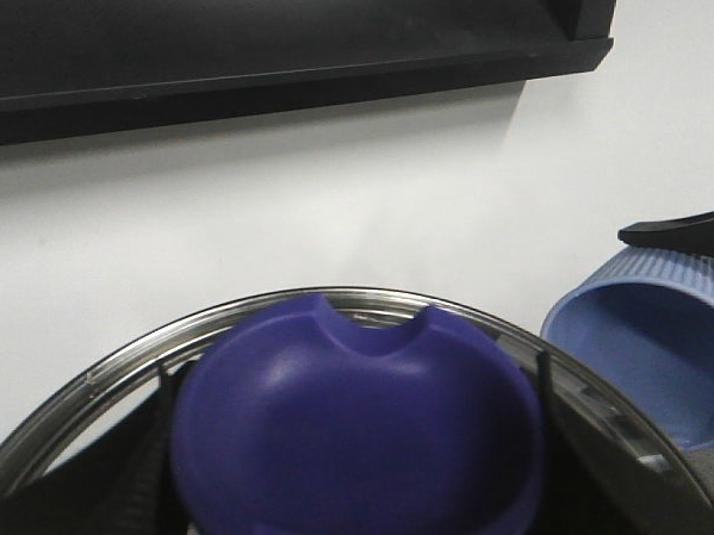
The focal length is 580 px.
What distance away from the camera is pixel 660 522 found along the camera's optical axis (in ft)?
0.211

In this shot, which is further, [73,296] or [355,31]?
[73,296]

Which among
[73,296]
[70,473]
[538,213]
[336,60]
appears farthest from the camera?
[538,213]

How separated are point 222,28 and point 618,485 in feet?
0.989

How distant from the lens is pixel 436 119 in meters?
0.456

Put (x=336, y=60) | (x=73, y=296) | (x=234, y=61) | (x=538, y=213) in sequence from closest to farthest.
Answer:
(x=234, y=61) → (x=336, y=60) → (x=73, y=296) → (x=538, y=213)

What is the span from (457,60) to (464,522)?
0.333 metres

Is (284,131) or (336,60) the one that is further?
(284,131)

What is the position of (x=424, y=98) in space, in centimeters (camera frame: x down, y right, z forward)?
(-13.0, 5.2, 44.4)

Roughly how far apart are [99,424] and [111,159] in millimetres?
210

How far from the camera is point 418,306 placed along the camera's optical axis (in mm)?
218

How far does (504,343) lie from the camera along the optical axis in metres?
0.228

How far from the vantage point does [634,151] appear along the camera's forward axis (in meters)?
0.575

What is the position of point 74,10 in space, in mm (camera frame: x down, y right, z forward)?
(-124, -136, 278)

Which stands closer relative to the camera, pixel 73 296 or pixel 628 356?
pixel 628 356

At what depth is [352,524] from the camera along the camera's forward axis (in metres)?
0.082

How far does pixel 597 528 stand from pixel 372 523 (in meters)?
0.029

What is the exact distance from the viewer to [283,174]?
41.3 cm

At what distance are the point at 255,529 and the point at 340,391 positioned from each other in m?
0.025

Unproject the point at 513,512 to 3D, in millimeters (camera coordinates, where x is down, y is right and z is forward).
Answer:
(33, 21, 82)

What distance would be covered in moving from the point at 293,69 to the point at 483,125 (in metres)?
0.210

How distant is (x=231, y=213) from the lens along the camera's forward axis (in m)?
0.407

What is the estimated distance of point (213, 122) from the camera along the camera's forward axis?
1.233 ft
